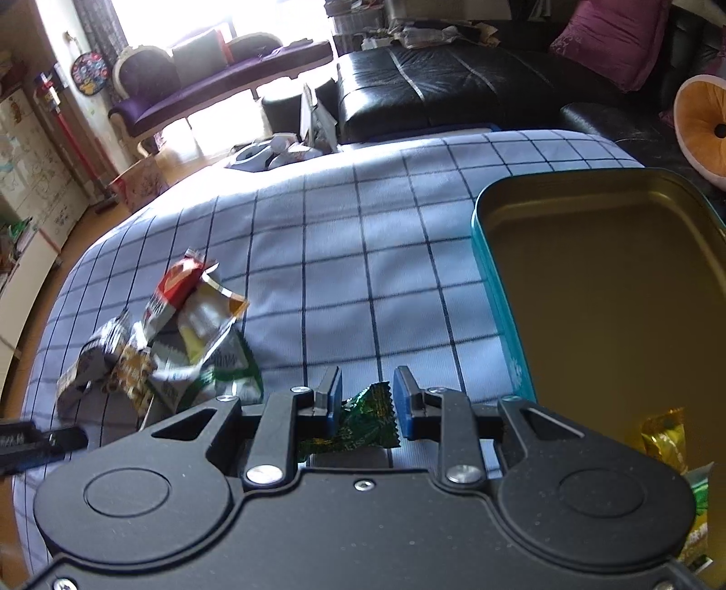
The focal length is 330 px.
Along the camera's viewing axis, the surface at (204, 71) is 184 cm out.
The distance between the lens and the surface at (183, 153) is 211 cm.
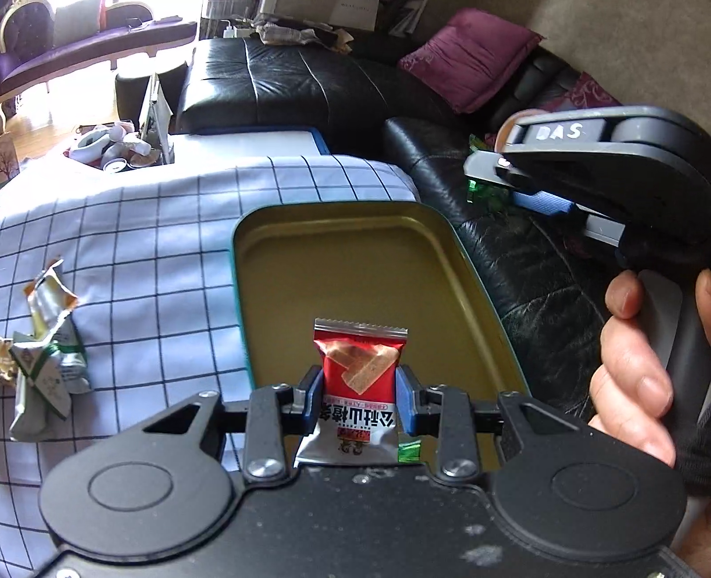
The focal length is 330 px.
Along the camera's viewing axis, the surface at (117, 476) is 5 cm out.
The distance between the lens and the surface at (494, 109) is 130 cm.
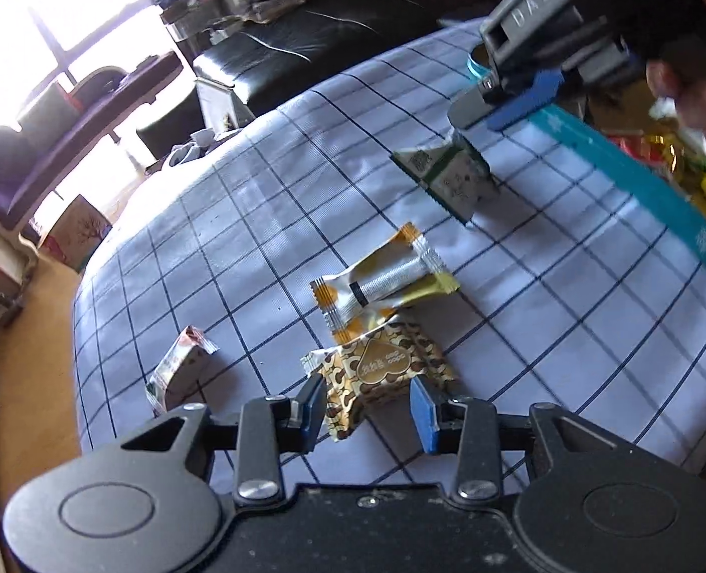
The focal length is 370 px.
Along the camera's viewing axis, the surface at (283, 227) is 27 cm out.
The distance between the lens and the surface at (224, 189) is 30 cm.
